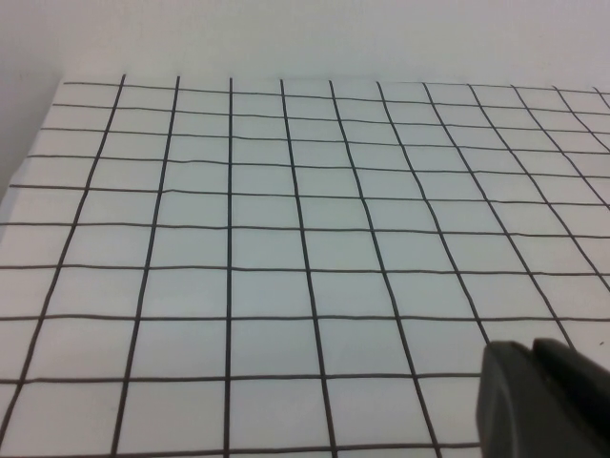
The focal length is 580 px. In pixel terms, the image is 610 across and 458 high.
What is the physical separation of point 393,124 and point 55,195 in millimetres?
333

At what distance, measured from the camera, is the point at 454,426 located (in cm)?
32.3

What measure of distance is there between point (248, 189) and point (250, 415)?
0.21m

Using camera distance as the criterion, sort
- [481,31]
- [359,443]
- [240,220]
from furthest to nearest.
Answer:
1. [481,31]
2. [240,220]
3. [359,443]

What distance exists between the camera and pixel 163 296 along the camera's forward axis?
0.37 m

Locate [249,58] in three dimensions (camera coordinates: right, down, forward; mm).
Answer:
(-53, -186, 590)

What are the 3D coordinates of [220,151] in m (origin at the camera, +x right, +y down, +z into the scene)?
(-0.071, -0.080, 0.509)

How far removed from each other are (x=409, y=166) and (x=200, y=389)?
0.31 metres

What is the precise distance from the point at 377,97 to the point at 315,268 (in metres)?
0.30

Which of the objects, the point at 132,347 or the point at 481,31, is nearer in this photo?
the point at 132,347

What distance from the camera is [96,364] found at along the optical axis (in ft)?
1.06

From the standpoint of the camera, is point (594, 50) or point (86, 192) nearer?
point (86, 192)

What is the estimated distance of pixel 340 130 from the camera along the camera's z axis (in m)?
0.57

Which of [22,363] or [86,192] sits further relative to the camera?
[86,192]

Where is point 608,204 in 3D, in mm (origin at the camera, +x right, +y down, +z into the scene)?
(285, -35, 543)

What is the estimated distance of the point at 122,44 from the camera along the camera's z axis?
0.56 metres

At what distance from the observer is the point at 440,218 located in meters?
0.48

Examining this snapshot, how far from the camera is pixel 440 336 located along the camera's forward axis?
0.38 metres

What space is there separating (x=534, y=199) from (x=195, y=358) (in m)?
0.35

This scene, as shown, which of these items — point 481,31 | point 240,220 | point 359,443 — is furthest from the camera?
point 481,31

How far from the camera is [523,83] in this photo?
662mm

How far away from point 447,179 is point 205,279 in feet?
0.85

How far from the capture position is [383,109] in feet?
2.04
